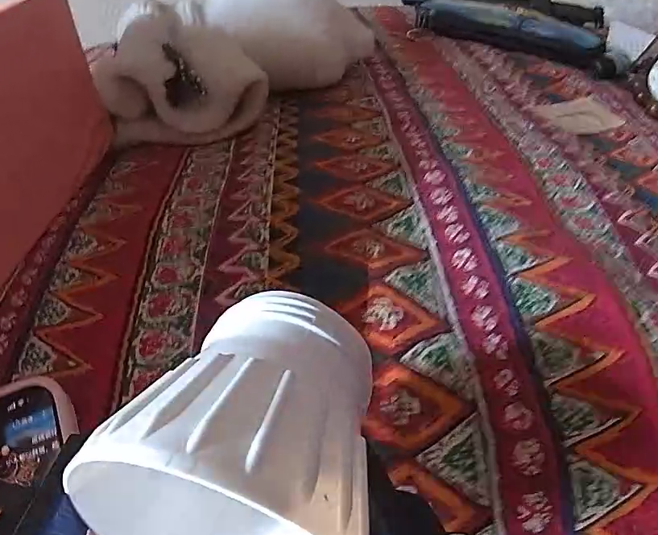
depth reading for the patterned bedspread @ (494, 271): 8 inches
the point at (326, 226)-to-point at (406, 70) depth gap: 7 inches
far object the point at (168, 454) vs the point at (42, 342): the point at (42, 342)
the point at (622, 233) depth estimate: 9 inches
the point at (430, 174) depth value: 10 inches
